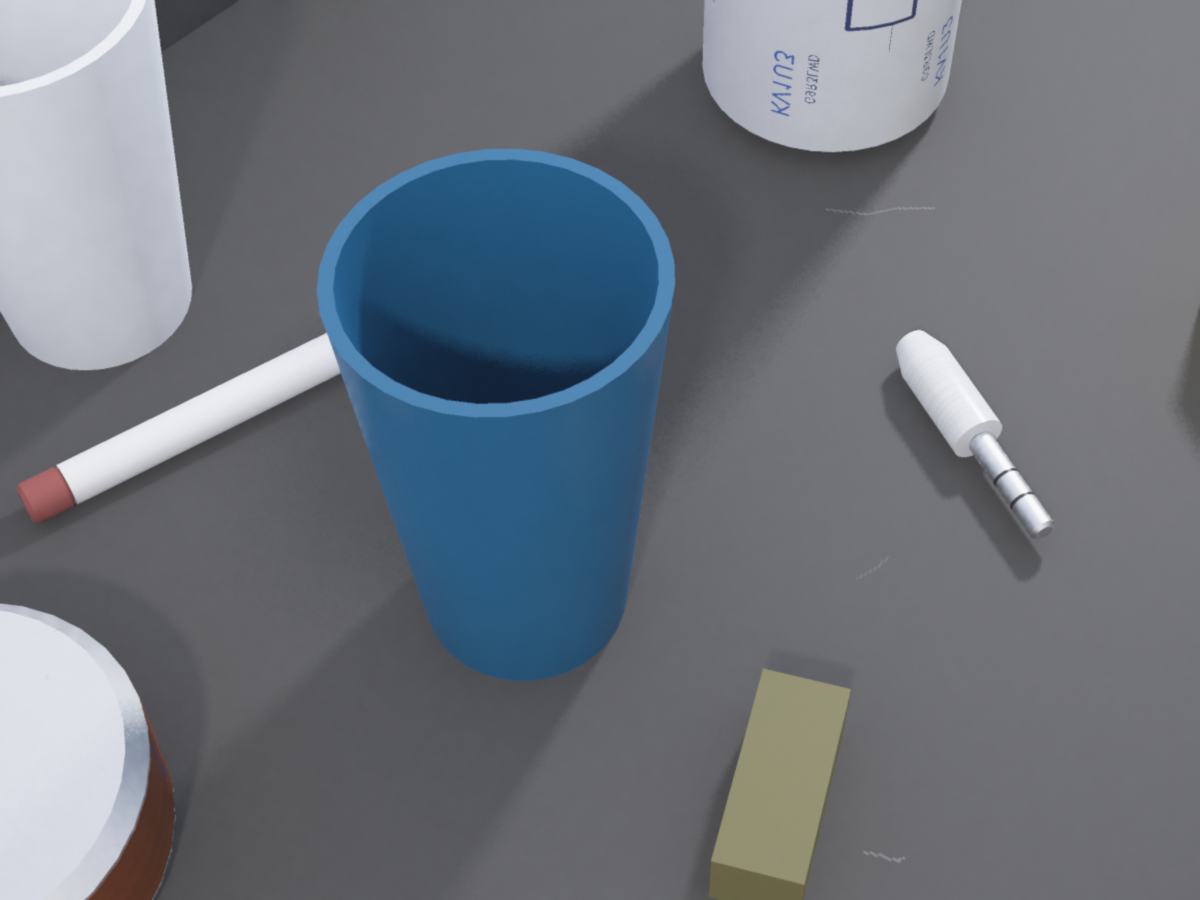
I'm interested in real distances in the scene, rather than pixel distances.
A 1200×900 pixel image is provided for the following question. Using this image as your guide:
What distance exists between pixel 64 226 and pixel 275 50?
13.8 cm

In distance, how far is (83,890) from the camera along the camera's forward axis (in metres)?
0.375

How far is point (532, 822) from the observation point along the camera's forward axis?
0.417 m

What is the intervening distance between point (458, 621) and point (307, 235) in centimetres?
14.6

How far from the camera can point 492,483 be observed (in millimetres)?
363

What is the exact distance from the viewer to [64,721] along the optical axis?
0.394 metres

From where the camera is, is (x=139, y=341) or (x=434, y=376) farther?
(x=139, y=341)

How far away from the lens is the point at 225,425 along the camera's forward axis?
476 millimetres

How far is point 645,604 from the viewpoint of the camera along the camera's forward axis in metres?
0.449

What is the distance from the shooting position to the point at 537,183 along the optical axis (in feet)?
1.262

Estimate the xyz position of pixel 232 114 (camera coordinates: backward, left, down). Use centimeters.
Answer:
(-54.9, 10.4, -9.5)

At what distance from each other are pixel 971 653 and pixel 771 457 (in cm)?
7.0

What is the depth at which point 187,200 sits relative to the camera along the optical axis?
52.9 cm

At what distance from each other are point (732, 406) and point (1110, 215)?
12.1cm

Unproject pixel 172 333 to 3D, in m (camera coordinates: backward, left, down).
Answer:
(-0.500, 0.110, -0.030)

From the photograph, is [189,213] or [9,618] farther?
[189,213]

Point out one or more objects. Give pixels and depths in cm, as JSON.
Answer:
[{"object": "pen", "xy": [177, 430], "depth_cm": 47.0}, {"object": "cup", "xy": [501, 326], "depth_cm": 41.5}]

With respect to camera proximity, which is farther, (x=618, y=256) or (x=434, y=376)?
(x=434, y=376)
